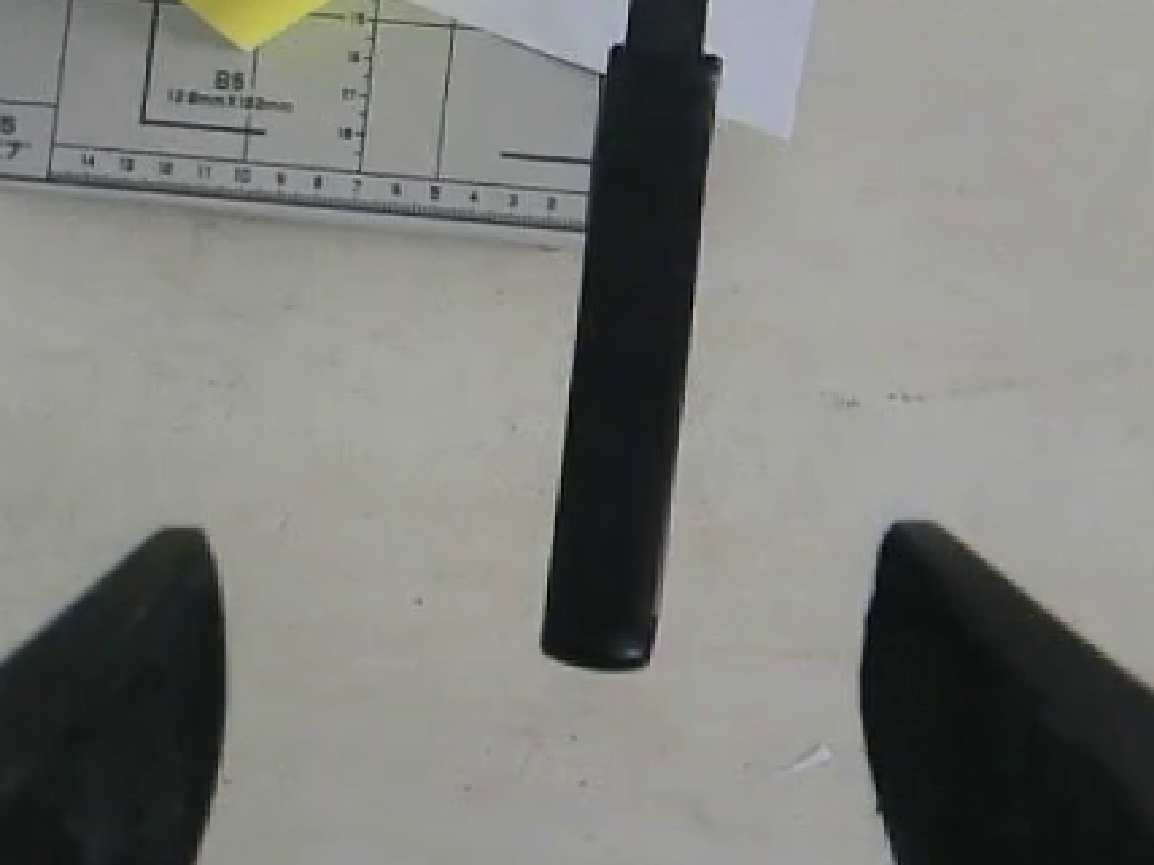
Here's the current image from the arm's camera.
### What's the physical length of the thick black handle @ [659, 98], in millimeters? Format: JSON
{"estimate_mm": 98}

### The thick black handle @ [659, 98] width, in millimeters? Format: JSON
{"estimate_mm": 17}

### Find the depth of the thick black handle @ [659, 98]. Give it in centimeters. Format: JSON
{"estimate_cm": 22.1}

